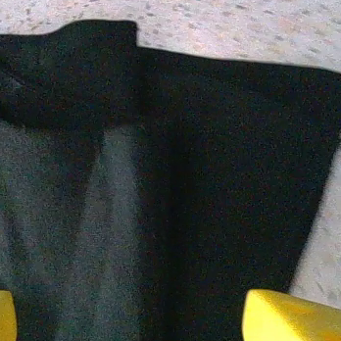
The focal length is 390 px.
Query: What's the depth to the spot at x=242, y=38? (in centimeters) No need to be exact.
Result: In this image, the depth of the spot at x=242, y=38 is roughly 17 centimeters.
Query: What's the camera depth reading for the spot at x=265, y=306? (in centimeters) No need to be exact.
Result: The spot at x=265, y=306 appears at a camera distance of 8 centimeters.
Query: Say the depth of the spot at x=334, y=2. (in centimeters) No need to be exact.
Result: Relative to the camera, the spot at x=334, y=2 sits at a depth of 16 centimeters.
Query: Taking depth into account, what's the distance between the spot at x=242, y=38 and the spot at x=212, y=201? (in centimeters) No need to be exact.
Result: The real-world distance between the spot at x=242, y=38 and the spot at x=212, y=201 is approximately 7 centimeters.
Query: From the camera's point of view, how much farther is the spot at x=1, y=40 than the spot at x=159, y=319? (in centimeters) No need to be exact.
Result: The additional distance from the camera to the spot at x=1, y=40, beyond the spot at x=159, y=319, is 6 centimeters.
